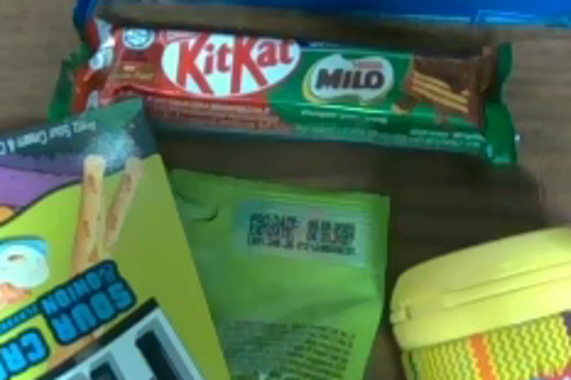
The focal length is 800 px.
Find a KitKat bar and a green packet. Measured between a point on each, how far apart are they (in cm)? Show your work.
KitKat bar: pixel (236, 84), depth ≈ 23.5 cm
Green packet: pixel (285, 241), depth ≈ 24.0 cm
Offset in the image plane ≈ 4.9 cm
Depth offset = 24.0 - 23.5 = 0.5 cm
Total distance = √(offset in the image plane² + depth offset²) = √(4.9² + 0.5²) = 4.9 cm
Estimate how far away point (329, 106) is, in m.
0.235
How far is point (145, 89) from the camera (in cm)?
23.3
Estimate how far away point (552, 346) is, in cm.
18.2
